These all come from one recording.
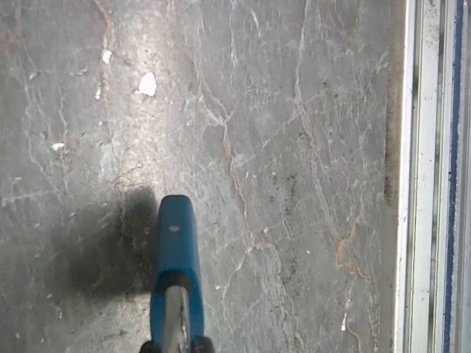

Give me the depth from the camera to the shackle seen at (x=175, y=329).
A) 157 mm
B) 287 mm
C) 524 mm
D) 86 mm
D) 86 mm
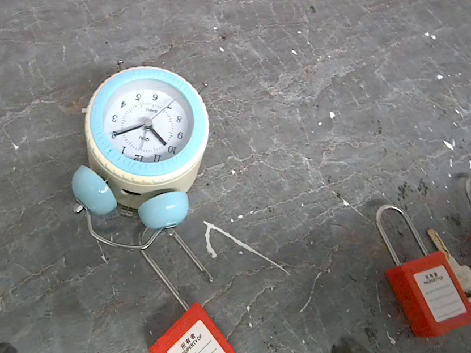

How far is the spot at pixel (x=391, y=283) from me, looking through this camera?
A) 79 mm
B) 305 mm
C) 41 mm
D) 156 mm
B) 305 mm
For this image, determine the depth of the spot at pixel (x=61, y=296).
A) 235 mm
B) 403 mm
A) 235 mm
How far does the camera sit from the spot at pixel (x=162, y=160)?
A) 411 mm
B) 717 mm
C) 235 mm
C) 235 mm
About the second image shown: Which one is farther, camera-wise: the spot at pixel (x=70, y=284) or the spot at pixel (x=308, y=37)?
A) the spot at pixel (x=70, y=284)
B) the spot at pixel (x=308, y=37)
B) the spot at pixel (x=308, y=37)
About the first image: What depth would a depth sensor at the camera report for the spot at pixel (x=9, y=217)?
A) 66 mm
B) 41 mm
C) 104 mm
C) 104 mm
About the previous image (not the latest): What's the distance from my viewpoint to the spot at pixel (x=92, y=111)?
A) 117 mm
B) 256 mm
A) 117 mm
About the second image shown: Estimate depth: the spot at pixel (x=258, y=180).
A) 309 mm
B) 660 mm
A) 309 mm
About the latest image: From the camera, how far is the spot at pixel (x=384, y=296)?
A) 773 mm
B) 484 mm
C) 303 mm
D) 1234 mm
C) 303 mm
